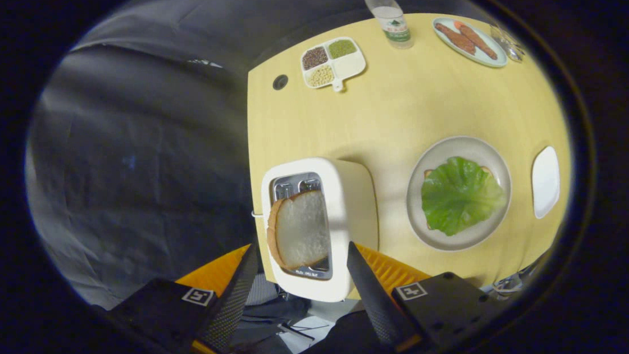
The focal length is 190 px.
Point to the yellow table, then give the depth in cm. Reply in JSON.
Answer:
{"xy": [423, 106], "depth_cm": 28.9}

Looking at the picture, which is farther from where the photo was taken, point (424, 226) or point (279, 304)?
point (279, 304)

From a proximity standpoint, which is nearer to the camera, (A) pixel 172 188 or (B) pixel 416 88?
(B) pixel 416 88

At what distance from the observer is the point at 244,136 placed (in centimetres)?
67.3

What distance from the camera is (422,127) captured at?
0.969ft

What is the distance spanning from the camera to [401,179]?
319mm

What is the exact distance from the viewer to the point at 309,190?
21.2 centimetres

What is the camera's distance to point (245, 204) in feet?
2.373

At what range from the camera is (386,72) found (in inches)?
12.60

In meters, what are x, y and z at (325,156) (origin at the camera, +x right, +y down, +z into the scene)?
(0.024, -0.051, 0.401)

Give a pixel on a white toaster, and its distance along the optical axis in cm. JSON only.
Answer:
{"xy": [352, 215], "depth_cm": 21.3}

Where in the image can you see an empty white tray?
(545,181)

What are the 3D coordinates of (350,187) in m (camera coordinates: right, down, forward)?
(0.045, 0.014, 0.227)

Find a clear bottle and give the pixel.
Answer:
(387, 15)

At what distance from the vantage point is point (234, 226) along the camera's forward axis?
0.691 meters

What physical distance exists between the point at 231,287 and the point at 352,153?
34.0 centimetres

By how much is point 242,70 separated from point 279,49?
0.173 m

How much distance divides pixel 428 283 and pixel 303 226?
137mm

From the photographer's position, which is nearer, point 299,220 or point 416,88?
point 299,220

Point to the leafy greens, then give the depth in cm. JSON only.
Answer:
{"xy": [460, 194], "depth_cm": 23.7}

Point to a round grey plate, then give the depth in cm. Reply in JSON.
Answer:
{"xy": [418, 215], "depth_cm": 28.6}

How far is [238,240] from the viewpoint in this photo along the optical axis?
0.708 meters

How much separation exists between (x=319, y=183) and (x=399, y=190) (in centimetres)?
18.6
